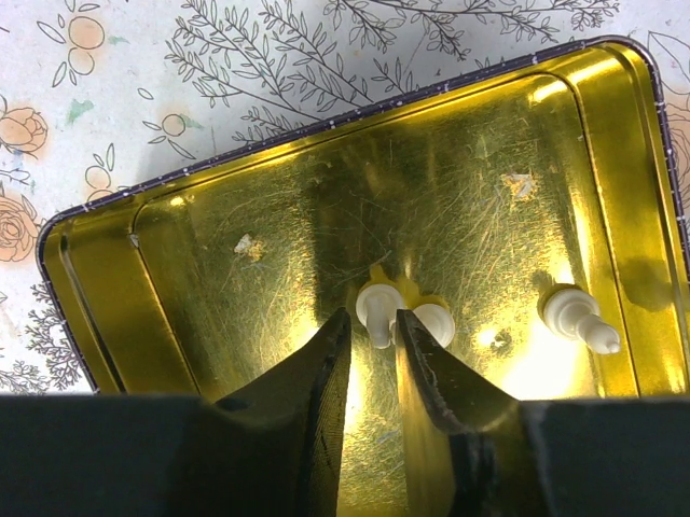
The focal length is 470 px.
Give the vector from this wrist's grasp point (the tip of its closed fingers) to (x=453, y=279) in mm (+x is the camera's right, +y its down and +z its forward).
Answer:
(32, -12, 25)

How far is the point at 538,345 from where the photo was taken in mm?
176

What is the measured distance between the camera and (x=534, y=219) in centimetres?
16.6

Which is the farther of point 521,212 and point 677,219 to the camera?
point 521,212

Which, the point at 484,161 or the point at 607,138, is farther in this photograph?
the point at 484,161

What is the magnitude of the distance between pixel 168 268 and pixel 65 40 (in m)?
0.089

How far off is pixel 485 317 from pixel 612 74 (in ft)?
0.303

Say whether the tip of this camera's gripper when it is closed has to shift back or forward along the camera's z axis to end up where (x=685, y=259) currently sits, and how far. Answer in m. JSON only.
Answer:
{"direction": "back", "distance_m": 0.034}

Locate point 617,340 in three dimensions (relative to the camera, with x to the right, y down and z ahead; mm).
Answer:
(86, 26, 140)

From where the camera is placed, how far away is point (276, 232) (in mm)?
176

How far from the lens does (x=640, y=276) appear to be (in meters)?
0.146

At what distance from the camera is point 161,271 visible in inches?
7.25

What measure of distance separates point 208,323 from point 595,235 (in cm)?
15.1

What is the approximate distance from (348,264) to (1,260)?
0.139m

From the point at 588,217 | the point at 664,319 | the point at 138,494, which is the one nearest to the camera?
the point at 138,494

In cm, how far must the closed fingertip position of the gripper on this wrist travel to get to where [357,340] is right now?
3.6

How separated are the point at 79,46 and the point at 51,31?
0.011 m

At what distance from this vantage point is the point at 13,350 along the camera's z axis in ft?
0.660

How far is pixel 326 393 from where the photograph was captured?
8.5cm

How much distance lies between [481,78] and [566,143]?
2.52 inches

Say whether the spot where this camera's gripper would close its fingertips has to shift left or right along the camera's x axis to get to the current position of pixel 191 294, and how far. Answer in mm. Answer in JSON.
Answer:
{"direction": "left", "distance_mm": 69}

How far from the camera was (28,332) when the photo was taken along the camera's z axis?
0.199m

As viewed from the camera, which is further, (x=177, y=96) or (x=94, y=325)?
(x=177, y=96)

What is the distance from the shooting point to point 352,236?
174mm

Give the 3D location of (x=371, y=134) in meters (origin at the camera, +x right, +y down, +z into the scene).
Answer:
(0.010, -0.044, 0.166)

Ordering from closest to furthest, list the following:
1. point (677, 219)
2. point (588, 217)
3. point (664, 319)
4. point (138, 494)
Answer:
1. point (138, 494)
2. point (677, 219)
3. point (664, 319)
4. point (588, 217)

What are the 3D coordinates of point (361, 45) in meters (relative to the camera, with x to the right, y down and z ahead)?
(0.006, -0.075, 0.165)
